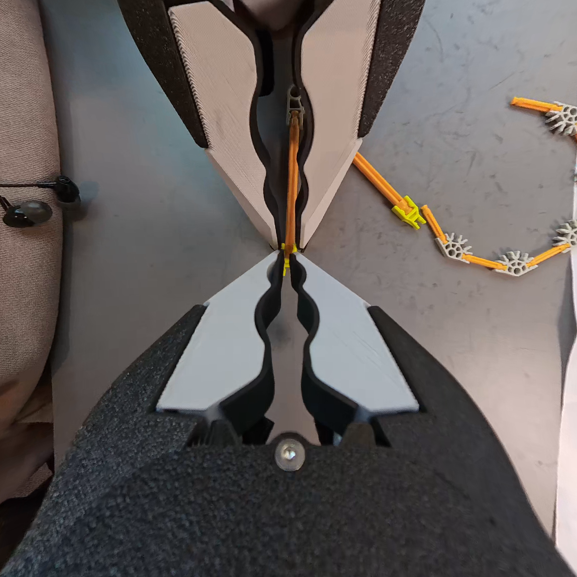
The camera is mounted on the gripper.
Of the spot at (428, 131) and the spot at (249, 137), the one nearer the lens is the spot at (249, 137).
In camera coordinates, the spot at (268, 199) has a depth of 12.8 centimeters.
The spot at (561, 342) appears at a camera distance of 15.7 centimeters.
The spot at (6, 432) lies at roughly 17.9 centimeters from the camera.
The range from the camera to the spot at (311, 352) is 7.9 centimeters.
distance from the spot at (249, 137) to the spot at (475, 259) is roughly 14.0 centimeters
